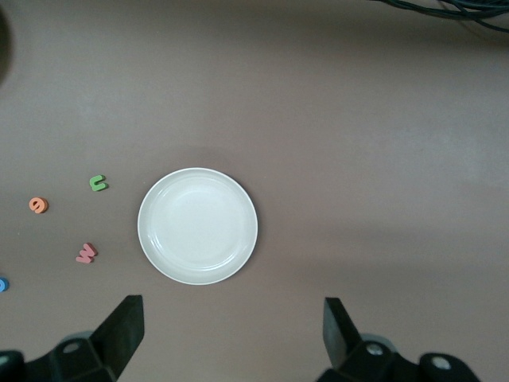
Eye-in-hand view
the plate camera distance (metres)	0.53
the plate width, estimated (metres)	0.20
